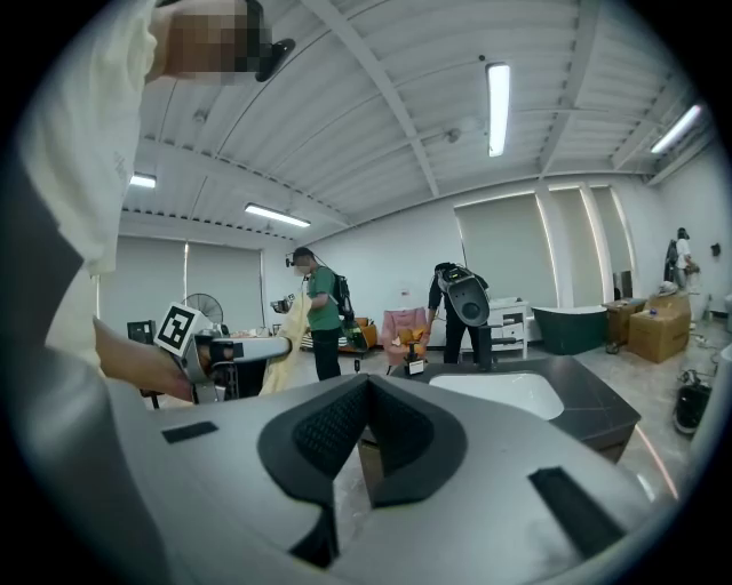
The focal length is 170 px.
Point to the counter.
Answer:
(594, 410)

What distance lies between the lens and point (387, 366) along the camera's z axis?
255.8 cm

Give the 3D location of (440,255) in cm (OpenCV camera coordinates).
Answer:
(135.1, -60.9, 294.8)

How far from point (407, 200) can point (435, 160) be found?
0.987 m

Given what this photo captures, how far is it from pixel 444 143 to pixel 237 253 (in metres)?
4.453

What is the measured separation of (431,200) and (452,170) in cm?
77.1

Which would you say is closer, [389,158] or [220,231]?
[389,158]

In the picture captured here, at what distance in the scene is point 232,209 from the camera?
250.3 centimetres

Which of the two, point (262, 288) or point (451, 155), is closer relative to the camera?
point (451, 155)

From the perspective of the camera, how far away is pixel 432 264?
3.019 meters

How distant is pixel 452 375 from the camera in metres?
0.618

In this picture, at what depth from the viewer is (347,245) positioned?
3899 mm

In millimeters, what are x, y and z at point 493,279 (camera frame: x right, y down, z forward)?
(2194, -163, 2574)

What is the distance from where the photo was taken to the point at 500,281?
2517mm

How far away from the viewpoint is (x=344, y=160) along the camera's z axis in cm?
193.5

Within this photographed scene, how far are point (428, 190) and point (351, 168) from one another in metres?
1.487

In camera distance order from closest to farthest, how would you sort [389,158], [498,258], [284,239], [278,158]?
1. [278,158]
2. [389,158]
3. [498,258]
4. [284,239]

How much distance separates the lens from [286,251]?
14.418 ft
